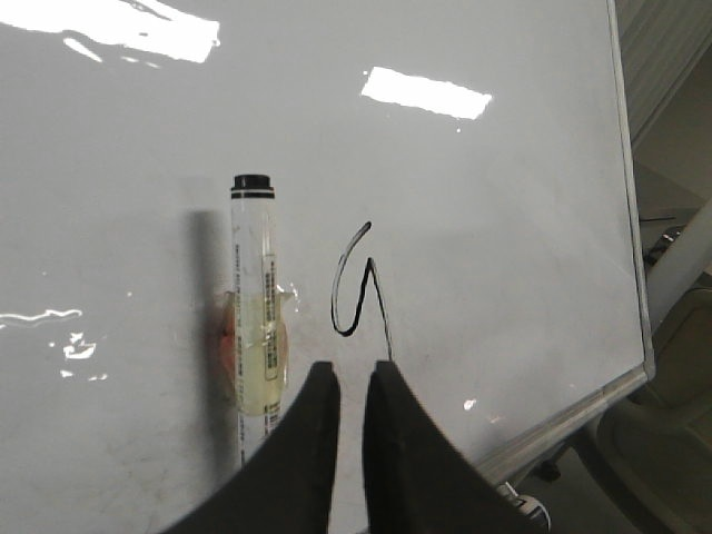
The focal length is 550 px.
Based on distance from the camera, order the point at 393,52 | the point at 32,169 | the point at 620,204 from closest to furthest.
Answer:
the point at 32,169
the point at 393,52
the point at 620,204

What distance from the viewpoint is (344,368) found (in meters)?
0.26

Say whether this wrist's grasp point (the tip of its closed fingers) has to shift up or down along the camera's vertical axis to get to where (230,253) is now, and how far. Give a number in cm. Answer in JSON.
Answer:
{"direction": "up", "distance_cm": 3.0}

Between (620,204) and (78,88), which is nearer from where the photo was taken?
(78,88)

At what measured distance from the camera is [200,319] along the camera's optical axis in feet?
0.66

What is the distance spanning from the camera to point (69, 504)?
16.7 centimetres

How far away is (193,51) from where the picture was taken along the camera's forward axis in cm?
21.0

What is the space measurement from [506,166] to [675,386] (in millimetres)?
894

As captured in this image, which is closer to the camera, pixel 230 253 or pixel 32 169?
pixel 32 169

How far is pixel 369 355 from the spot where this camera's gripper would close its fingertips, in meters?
0.16

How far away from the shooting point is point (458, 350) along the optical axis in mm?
331

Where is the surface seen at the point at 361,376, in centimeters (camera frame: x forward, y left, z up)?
(26.5, -0.2, -6.4)

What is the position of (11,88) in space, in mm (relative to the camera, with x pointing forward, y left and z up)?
(165, 103, 46)

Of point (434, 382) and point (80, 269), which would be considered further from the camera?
point (434, 382)

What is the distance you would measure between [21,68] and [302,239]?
119mm

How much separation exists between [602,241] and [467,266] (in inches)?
9.69

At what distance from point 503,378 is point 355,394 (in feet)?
0.49

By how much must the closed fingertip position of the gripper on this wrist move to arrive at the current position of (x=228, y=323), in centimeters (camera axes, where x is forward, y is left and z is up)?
(8.5, 4.6, 0.4)

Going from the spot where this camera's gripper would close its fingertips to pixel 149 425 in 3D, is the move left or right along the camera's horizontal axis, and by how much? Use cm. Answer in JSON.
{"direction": "left", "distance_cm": 6.9}

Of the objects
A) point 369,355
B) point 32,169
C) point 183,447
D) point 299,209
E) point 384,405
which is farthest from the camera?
point 369,355

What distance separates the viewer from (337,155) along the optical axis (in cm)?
26.4

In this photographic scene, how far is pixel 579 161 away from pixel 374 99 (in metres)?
0.29

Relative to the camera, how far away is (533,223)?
0.42 metres

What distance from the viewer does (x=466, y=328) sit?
1.114 feet

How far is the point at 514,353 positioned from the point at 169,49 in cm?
29.4

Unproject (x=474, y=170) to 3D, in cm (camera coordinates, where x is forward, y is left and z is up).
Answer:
(36.1, -7.8, 4.9)

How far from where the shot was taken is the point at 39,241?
167 millimetres
